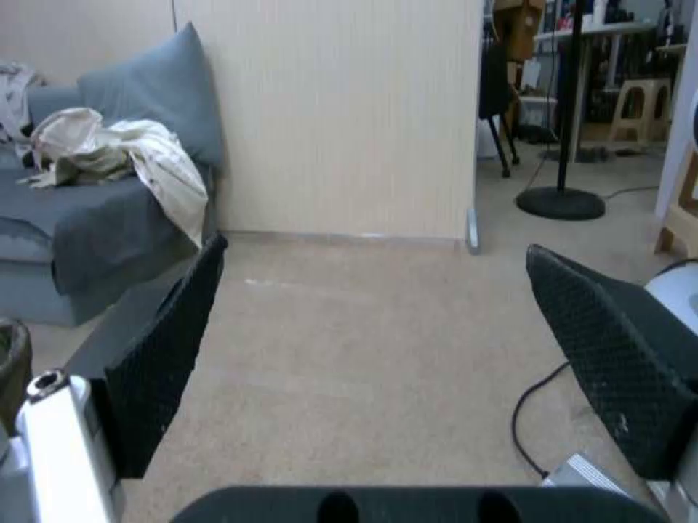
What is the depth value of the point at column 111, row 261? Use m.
about 1.15 m
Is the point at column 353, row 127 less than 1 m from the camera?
no
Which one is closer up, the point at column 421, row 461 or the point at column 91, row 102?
the point at column 421, row 461
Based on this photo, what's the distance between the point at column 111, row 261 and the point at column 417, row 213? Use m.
about 1.13 m
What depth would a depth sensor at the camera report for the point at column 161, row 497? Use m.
about 0.63 m
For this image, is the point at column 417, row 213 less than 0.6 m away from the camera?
no
